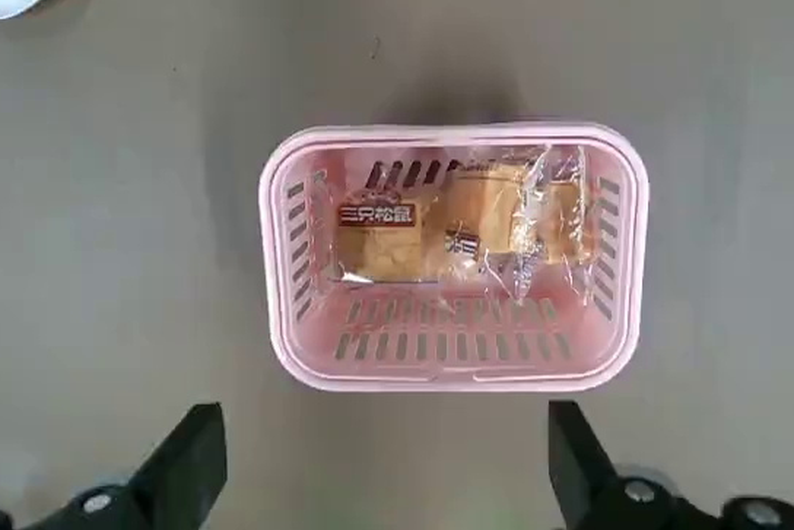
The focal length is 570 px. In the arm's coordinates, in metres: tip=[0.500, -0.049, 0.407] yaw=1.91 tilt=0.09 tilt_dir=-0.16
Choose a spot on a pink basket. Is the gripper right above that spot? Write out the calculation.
Pink basket: at (343, 336)
Spot straight below the gripper: (431, 195)
Offset right in the picture ~ -0.076 m
Offset up in the picture ~ -0.119 m
Picture right, in the arm's axes = (cos(yaw), sin(yaw)) = (cos(1.91), sin(1.91)) = (-0.333, 0.943)
Picture up, in the arm's axes = (-sin(yaw), cos(yaw)) = (-0.943, -0.333)
Move = offset right * picture right + offset up * picture up = -0.076 * (-0.333, 0.943) + (-0.119) * (-0.943, -0.333) = (0.138, -0.032) m
Target = tip + move = (0.500, -0.049) + (0.138, -0.032) = (0.638, -0.081) m
Distance to move = sqrt(0.138**2 + (-0.032)**2) = 0.142 m
Lined up (within 0.02 m)? 0.142 >= 0.02, so no
